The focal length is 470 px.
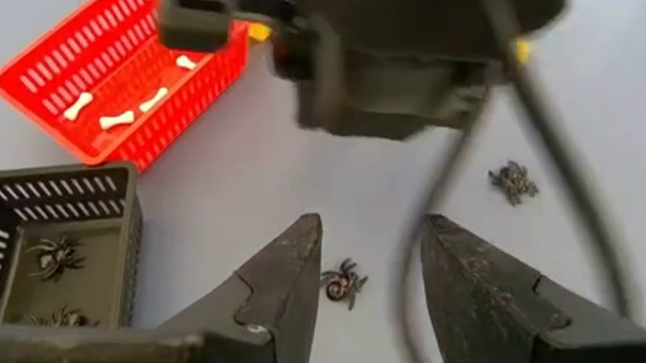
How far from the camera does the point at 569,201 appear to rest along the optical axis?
31.7cm

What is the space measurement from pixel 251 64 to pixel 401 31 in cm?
26.5

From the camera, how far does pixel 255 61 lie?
1.230 feet

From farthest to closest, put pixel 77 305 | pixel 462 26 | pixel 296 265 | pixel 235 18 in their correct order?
pixel 77 305 → pixel 235 18 → pixel 462 26 → pixel 296 265

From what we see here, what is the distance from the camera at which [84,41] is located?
340 millimetres

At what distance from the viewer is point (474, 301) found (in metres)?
0.07

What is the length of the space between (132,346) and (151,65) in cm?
37.4

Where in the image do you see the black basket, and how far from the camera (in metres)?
(34, 253), 0.304 metres

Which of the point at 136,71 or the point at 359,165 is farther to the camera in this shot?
the point at 136,71

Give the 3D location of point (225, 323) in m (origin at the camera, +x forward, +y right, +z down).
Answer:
(0.060, -0.012, 0.018)

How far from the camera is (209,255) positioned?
0.30 metres

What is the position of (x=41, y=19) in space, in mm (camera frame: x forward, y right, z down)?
(403, -252, -145)

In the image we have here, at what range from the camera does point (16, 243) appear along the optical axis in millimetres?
305

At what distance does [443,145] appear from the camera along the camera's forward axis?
0.34 meters

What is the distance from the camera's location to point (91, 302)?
0.955ft

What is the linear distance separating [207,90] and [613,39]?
326 mm

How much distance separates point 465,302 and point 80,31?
35.2 cm

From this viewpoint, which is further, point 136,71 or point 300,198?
point 136,71
